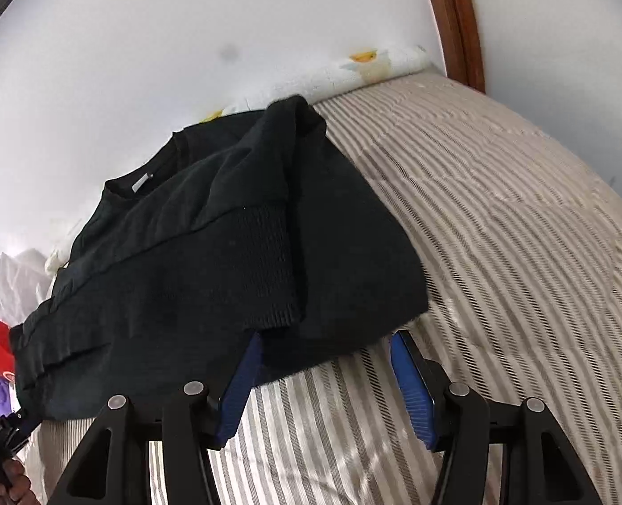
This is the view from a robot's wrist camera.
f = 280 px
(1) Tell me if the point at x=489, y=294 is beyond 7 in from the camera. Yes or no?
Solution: no
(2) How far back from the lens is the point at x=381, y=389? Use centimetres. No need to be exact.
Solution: 12 cm
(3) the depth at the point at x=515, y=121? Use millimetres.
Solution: 203 mm
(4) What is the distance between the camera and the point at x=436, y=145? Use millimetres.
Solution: 215 mm
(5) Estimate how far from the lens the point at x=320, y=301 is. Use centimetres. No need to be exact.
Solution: 12 cm
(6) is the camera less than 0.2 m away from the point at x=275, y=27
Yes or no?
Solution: no
